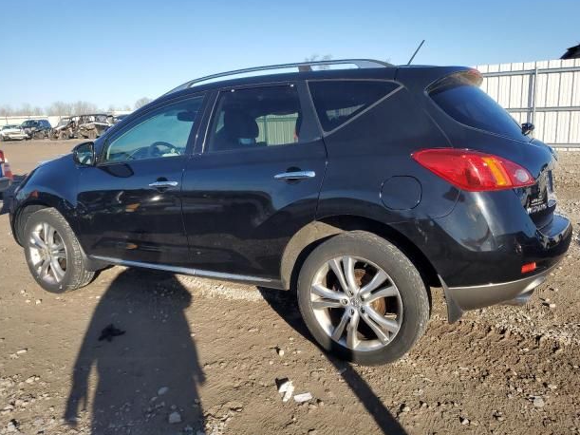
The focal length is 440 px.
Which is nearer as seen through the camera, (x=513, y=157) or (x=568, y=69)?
(x=513, y=157)

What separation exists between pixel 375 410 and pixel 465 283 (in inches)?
33.5

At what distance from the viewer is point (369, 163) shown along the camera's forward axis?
8.49 feet

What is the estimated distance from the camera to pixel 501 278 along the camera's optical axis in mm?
2417

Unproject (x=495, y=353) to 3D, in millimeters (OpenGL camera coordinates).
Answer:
(1326, -876, -2857)

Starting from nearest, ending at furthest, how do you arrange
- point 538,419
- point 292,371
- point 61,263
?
1. point 538,419
2. point 292,371
3. point 61,263

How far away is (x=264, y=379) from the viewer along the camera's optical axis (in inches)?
108

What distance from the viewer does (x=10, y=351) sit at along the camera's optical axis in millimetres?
3231

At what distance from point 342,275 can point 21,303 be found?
3127 millimetres

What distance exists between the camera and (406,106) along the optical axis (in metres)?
2.64

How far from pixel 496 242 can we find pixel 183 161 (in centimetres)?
221

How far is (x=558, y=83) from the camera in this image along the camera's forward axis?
1203cm

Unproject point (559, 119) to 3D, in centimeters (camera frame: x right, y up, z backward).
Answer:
(741, 270, -1215)

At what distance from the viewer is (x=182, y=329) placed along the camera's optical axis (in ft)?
11.3

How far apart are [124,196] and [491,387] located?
9.61 feet

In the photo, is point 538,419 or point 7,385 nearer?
point 538,419

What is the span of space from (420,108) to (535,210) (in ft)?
2.88

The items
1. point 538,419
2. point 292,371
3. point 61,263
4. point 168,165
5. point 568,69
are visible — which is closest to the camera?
point 538,419

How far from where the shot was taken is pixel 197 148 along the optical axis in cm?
331

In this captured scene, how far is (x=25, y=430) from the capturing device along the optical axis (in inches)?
94.1

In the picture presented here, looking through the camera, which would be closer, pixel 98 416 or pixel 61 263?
pixel 98 416

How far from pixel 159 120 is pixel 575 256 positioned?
13.4ft

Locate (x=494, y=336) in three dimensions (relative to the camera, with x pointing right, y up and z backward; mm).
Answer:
(1408, -821, -3061)
